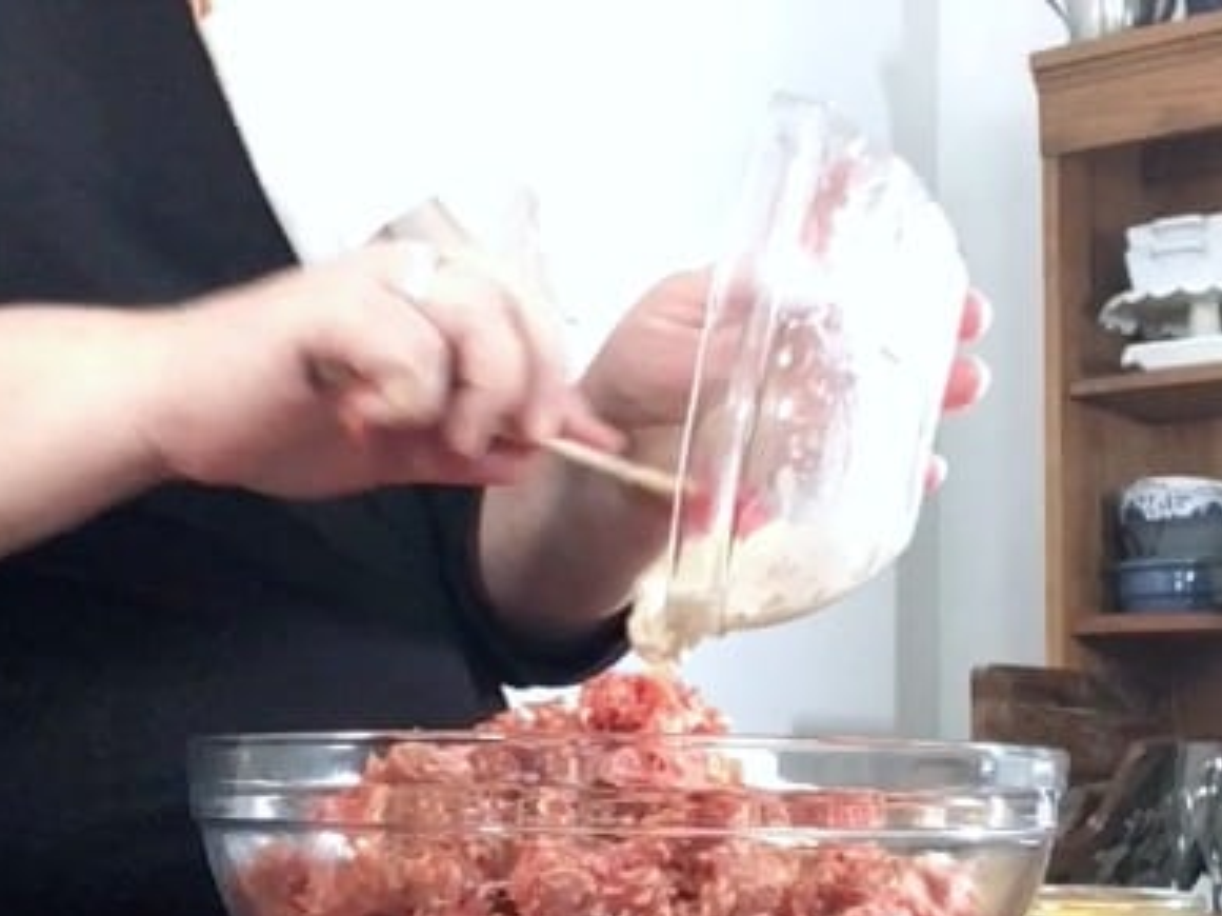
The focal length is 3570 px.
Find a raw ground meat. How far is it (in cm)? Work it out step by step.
Location: (588, 889)
Endpoints: (235, 895), (974, 882)
Size in pixels = √((974 − 235)² + (895 − 882)²) = 739 px
Actual size ≈ 21.6 cm
Depth = focal length × actual size ÷ size in pixels = 3570 × 21.6 ÷ 739 = 104.3 cm
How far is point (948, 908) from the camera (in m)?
1.07
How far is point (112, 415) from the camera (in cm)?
111.1
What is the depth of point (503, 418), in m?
1.09
